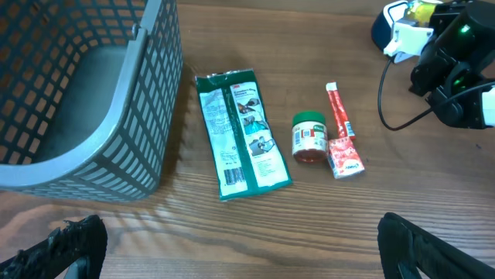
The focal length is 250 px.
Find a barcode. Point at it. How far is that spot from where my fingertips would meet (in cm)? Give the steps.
Where the fingertips would meet: pixel (245, 228), depth ≈ 9.5 cm
Barcode: pixel (234, 175), depth ≈ 47.3 cm
Forward = object depth − fingertip depth = 47.3 − 9.5 = 37.8 cm
Right of the fingertips ≈ -2.4 cm
Down from the fingertips ≈ 3.3 cm
Total distance = √(forward² + right² + down²) = √(37.8² + (-2.4)² + 3.3²) = 38.0 cm
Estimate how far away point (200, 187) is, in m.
0.479
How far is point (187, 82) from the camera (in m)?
0.590
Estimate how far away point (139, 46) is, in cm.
25.0
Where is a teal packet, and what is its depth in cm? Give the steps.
Pixel: (250, 163)
Opposite edges: (209, 139), (268, 127)
Size in the image = √((268 − 209)² + (139 − 127)²) = 60 px
Actual size ≈ 12.3 cm
Distance from the camera = focal length × actual size ÷ size in the image = 250 × 12.3 ÷ 60 = 51.2 cm
